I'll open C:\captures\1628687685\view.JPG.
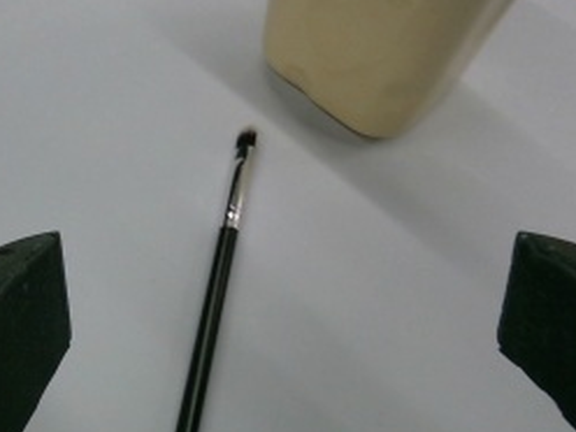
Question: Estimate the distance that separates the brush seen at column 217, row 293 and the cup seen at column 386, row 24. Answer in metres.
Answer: 0.11 metres.

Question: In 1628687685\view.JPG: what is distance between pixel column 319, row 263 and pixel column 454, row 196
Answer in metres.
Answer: 0.07 metres.

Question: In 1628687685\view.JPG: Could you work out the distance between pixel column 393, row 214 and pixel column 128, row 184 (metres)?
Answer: 0.11 metres.

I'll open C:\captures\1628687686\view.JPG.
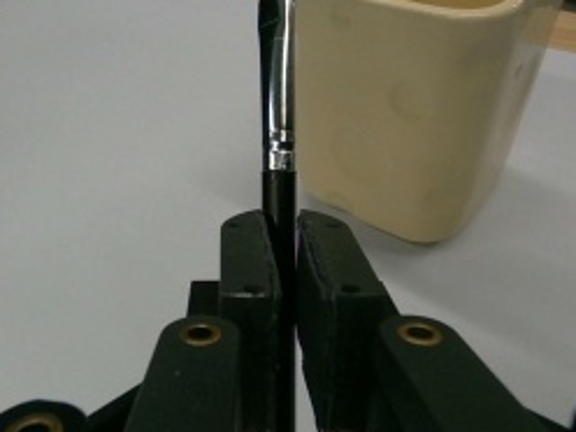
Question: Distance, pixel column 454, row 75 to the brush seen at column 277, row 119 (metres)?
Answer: 0.09 metres.

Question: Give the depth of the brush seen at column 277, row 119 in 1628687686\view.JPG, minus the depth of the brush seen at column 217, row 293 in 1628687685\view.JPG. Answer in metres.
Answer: -0.09 metres.

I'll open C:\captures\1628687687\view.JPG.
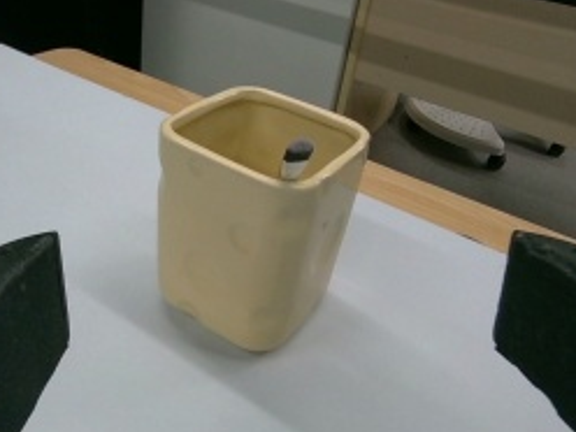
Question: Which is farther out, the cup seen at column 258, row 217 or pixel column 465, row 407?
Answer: Pixel column 465, row 407.

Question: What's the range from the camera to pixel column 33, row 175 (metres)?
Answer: 0.37 metres.

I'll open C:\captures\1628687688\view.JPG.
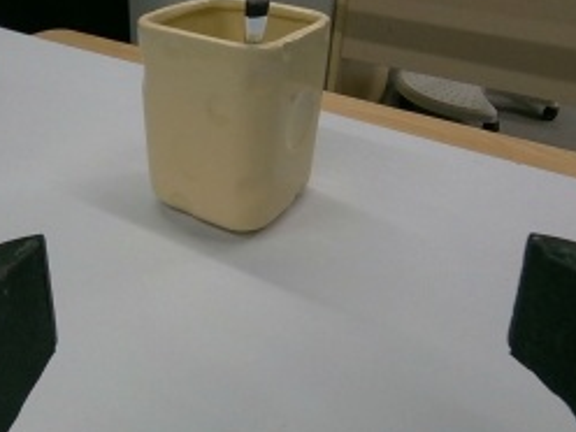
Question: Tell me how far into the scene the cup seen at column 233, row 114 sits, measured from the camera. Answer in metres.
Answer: 0.24 metres.

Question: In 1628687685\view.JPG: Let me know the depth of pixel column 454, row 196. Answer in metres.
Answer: 0.23 metres.

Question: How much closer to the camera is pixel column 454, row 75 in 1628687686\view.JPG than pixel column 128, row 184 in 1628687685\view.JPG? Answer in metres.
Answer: 0.04 metres.

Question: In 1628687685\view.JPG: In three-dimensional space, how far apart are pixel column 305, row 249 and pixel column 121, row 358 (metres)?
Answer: 0.08 metres.

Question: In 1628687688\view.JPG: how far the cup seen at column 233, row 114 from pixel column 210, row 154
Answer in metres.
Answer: 0.03 metres.

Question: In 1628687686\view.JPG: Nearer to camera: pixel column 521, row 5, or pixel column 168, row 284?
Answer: Pixel column 521, row 5.

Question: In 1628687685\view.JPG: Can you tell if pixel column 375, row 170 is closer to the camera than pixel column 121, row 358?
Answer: No.

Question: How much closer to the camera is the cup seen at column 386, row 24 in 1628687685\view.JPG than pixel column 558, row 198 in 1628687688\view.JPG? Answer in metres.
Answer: 0.17 metres.

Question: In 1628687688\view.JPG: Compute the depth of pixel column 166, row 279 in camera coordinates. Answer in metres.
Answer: 0.25 metres.

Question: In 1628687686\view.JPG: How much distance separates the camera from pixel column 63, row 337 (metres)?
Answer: 0.21 metres.

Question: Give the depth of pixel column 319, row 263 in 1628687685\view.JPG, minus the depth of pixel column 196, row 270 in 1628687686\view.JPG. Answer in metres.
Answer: -0.03 metres.

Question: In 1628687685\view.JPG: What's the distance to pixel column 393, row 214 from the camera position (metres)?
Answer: 0.22 metres.

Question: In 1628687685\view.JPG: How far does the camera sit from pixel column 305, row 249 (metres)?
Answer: 0.20 metres.

